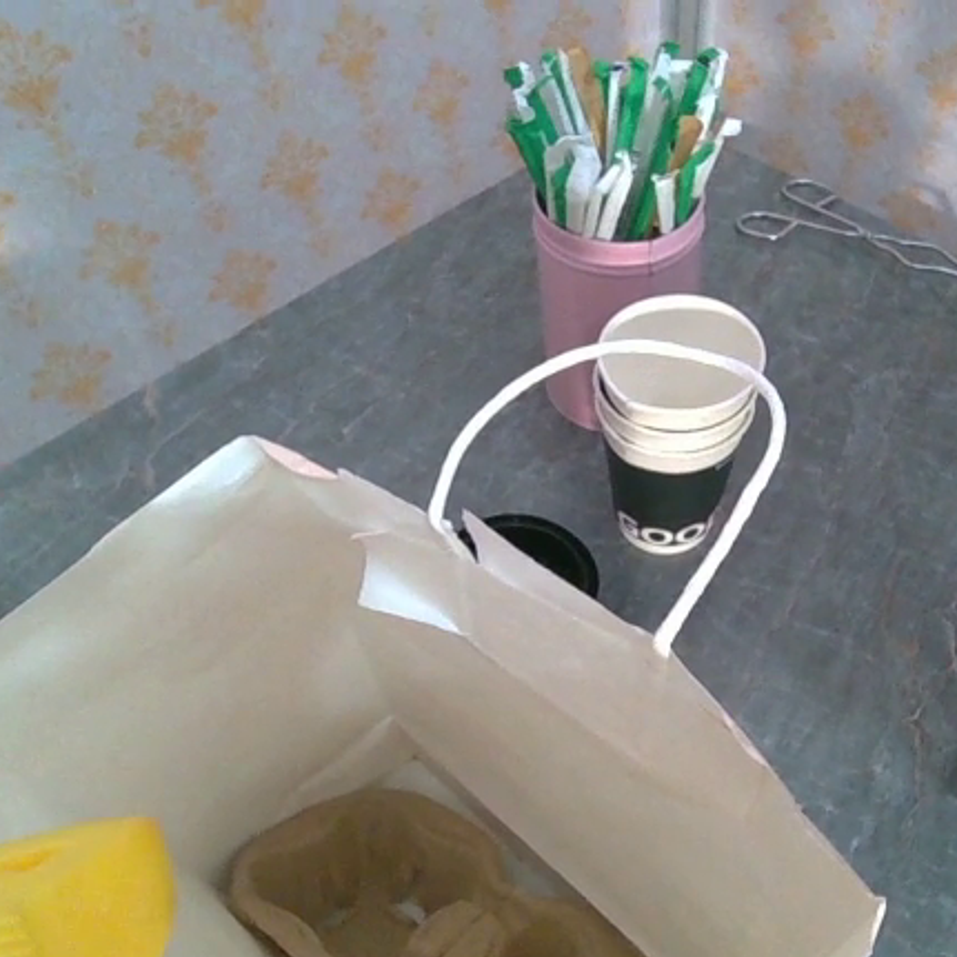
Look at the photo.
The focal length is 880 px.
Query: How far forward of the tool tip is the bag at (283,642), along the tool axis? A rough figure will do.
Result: around 21cm
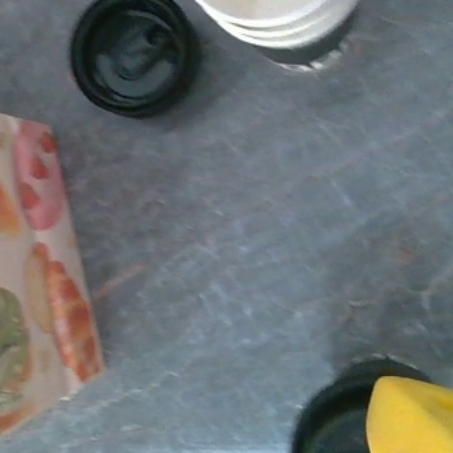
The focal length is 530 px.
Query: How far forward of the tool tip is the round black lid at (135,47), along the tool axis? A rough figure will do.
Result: around 33cm
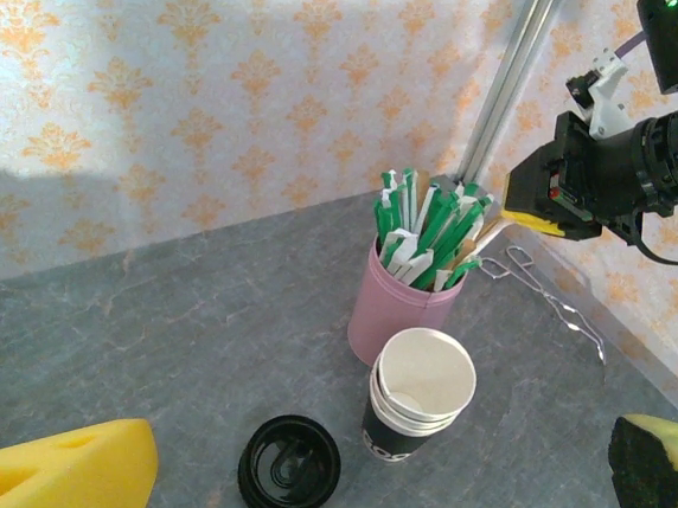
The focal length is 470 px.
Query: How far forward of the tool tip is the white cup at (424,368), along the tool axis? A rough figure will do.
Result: around 30cm
